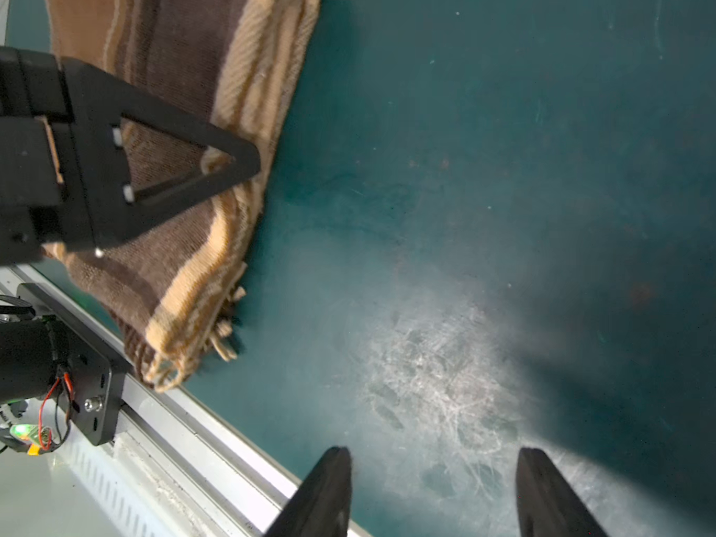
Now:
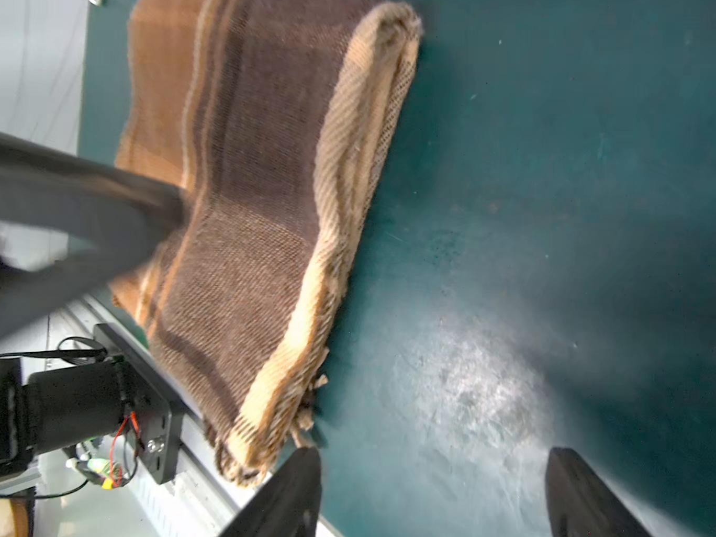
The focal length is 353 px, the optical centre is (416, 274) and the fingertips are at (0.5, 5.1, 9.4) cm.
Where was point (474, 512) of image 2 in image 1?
[418, 437]
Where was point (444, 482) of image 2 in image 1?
[391, 413]
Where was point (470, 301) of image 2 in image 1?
[421, 249]
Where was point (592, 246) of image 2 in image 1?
[527, 198]
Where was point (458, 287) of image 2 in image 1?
[411, 236]
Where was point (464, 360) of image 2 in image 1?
[414, 302]
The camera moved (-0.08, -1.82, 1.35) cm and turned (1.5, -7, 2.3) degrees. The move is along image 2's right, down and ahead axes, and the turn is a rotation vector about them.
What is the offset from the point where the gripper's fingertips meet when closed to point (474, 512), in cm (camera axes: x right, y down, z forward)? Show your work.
Match in image 1: (418, 437)
Lens distortion: small
Without the rotation = (418, 437) rotated by (-1.5, 7, -2.3) degrees = (469, 449)
Shift in y = 449 - 512 = -63 px
Pixels from centre = 449 - 274 = 175 px
Depth = (focal length * move down - pixels from centre * move ahead) / shift = (353 * (-1.82) - 175 * 1.35) / (-63) = (-642.46 - 236.25) / (-63) = -878.71 / (-63) = 13.9 cm
Right of the camera: about 2.3 cm
Down from the camera: about 8.8 cm
Offset = (right, down, depth) - fingertips = (2.3, 8.8, 13.9) - (0.5, 5.1, 9.4) = (1.8, 3.7, 4.5) cm
Between the fingers? no
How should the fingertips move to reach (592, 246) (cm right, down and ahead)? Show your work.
Match in image 1: (527, 198)
Lens distortion: small, but non-square pixels can throw off triangulation
Estimated depth: about 12.8 cm
Right of the camera = (x - centre x) * depth / focal length = (592 - 416) * 12.8 / 353 = 6.4 cm
Down from the camera = (y - centre y) * depth / focal length = (246 - 274) * 12.8 / 353 = -1.0 cm
Offset = (right, down, depth) - fingertips = (6.4, -1.0, 12.8) - (0.5, 5.1, 9.4) = (5.9, -6.1, 3.4) cm
Between the fingers? no
